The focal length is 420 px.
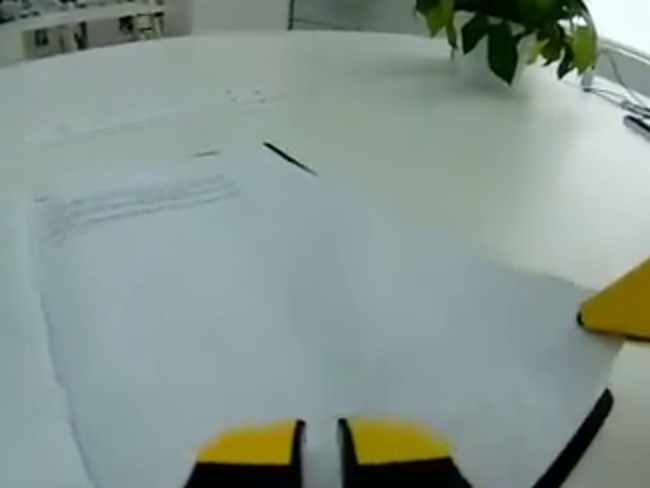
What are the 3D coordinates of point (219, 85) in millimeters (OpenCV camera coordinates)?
(-140, -208, 514)

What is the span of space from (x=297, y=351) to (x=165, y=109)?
1.183 feet

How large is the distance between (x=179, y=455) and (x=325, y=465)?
0.158 feet

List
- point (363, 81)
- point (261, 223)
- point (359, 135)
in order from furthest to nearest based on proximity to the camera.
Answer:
point (363, 81) → point (359, 135) → point (261, 223)

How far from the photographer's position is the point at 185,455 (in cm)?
12.2

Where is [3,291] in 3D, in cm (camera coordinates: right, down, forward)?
(-16.4, 2.6, 16.8)

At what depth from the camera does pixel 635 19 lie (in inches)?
58.48

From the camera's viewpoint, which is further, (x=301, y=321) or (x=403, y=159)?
(x=403, y=159)

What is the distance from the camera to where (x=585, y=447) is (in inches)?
5.49

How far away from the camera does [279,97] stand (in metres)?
0.481

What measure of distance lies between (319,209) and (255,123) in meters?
0.184

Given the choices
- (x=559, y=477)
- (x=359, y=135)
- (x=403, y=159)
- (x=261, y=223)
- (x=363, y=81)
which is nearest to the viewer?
(x=559, y=477)

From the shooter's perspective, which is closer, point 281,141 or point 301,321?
point 301,321

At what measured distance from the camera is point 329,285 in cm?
20.0

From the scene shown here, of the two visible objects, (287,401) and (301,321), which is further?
(301,321)

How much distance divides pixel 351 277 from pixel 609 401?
0.146 meters

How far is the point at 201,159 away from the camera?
0.997 feet

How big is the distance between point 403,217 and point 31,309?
22.6 cm

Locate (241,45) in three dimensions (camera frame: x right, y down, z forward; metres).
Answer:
(-0.176, -0.416, 0.801)

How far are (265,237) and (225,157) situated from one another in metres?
0.112

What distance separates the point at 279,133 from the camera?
38.0 cm

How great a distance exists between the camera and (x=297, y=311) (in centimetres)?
18.4

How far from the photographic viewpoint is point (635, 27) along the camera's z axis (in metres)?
1.506
